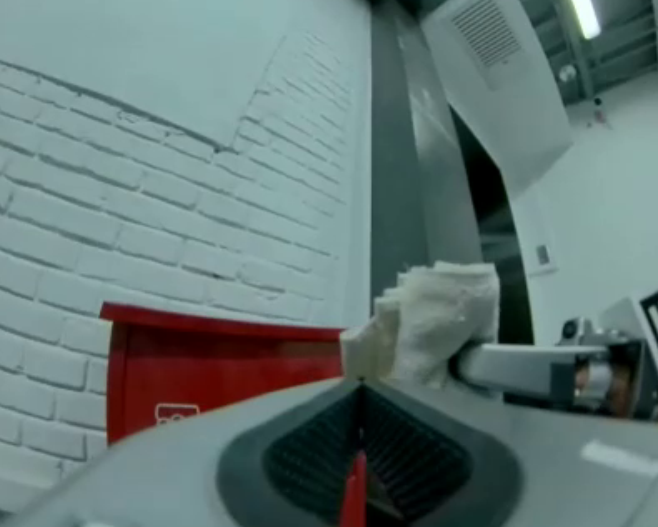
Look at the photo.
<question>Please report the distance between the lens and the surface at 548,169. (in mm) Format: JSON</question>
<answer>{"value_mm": 2251}</answer>
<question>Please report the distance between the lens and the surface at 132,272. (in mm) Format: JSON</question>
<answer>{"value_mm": 403}</answer>
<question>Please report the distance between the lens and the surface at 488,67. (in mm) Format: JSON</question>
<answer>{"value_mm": 1550}</answer>
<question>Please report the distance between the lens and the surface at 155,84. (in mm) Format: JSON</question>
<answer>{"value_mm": 472}</answer>
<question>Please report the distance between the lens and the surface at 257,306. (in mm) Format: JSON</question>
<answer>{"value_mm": 540}</answer>
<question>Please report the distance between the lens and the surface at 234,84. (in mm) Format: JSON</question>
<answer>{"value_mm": 612}</answer>
